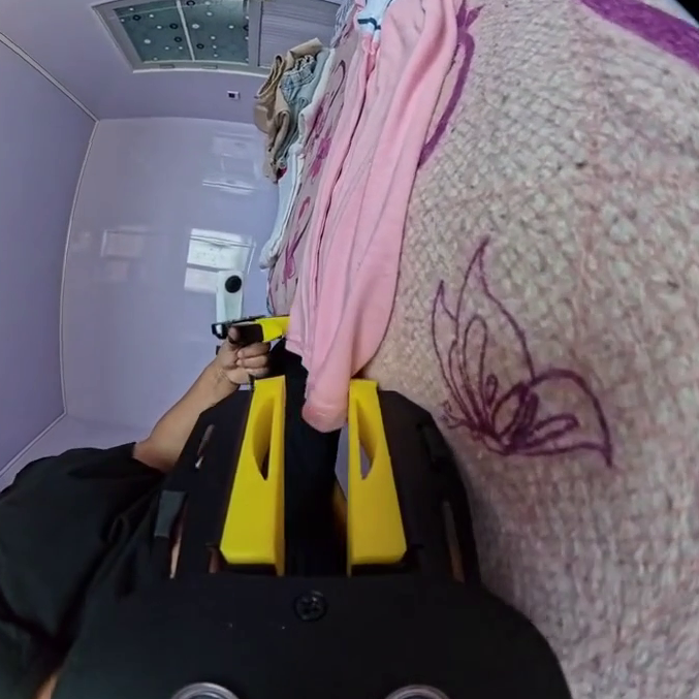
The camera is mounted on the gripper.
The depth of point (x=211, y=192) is 2492 millimeters.
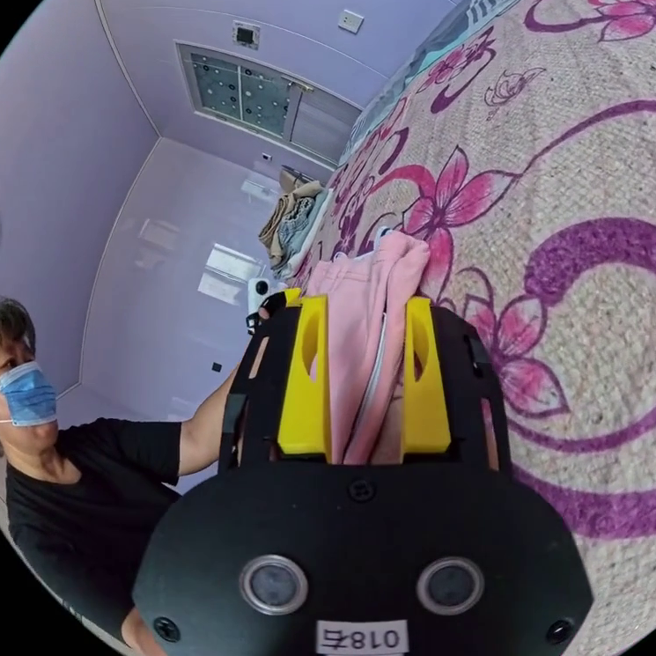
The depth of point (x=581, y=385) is 59 millimeters.
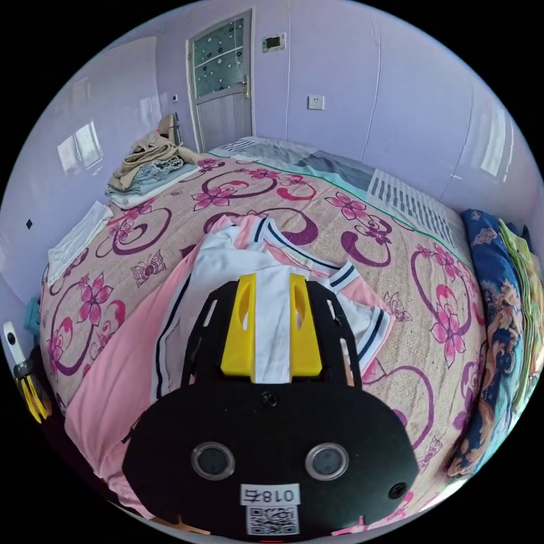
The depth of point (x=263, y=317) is 203 millimeters.
